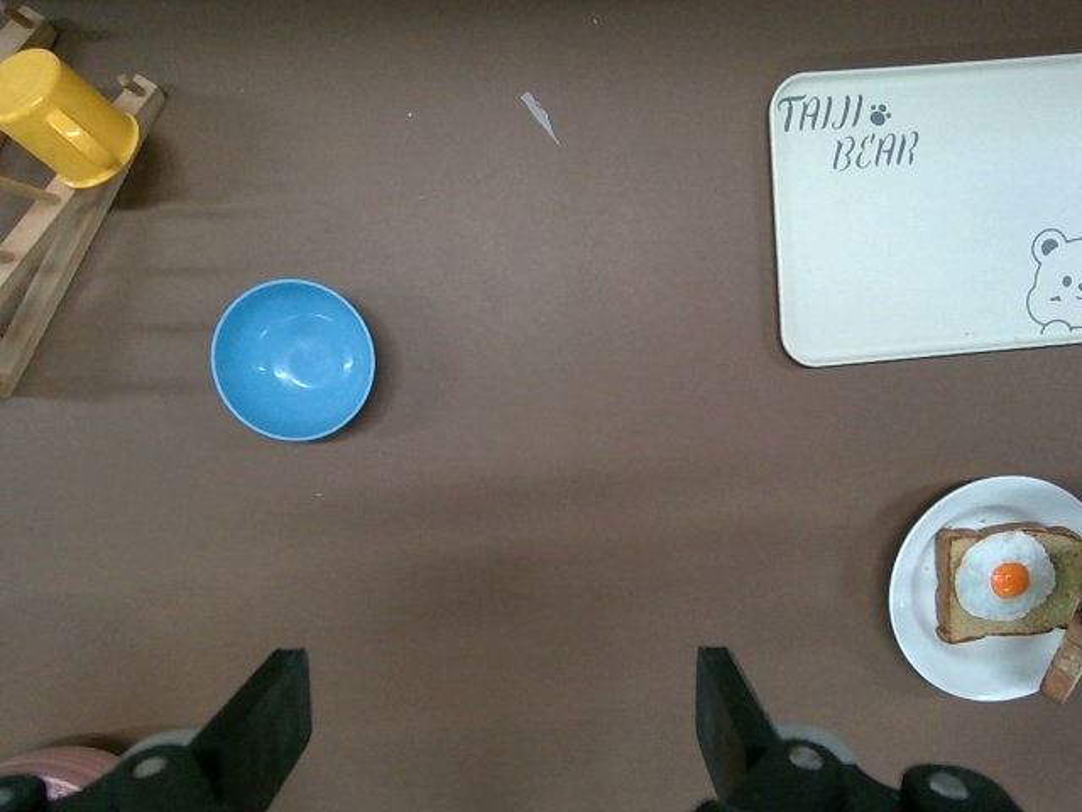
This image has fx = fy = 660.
The estimated width of the egg slice @ (1005, 579) is 9.3 centimetres.
In reality, the blue bowl @ (291, 347) is 13.2 centimetres wide.
